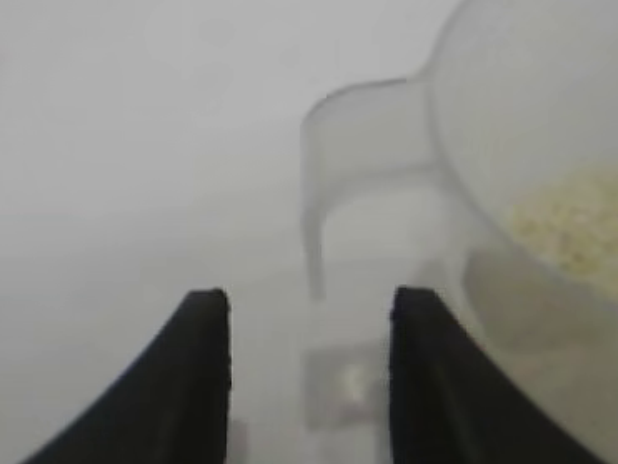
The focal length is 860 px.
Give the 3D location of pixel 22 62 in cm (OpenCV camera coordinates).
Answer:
(-8.1, -4.8, 24.0)

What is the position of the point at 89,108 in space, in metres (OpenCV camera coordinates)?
(-0.058, -0.032, 0.225)

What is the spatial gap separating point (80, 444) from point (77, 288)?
110 millimetres

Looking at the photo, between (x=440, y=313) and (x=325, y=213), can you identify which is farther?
(x=325, y=213)

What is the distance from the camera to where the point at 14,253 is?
7.75 inches

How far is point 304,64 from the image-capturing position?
227 millimetres

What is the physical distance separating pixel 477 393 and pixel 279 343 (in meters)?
0.086

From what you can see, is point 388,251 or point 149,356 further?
point 388,251

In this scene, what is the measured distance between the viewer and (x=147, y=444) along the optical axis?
0.270 feet

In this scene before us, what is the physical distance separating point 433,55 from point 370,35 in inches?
0.76

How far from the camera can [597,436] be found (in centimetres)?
15.7

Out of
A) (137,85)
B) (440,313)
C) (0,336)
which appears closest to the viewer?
(440,313)

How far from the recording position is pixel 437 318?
0.110m

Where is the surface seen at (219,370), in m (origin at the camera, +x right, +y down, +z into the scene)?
(-0.012, 0.018, 0.113)

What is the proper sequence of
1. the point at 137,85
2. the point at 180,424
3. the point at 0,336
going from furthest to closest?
the point at 137,85 > the point at 0,336 > the point at 180,424

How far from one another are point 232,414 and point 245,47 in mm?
109

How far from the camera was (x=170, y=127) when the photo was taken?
217mm

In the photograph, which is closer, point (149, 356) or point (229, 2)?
point (149, 356)

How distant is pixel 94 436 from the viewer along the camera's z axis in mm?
84

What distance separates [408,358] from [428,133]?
109 millimetres

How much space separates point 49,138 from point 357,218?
0.276 ft

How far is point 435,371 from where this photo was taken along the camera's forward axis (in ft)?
0.317

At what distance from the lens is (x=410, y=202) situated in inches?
7.63
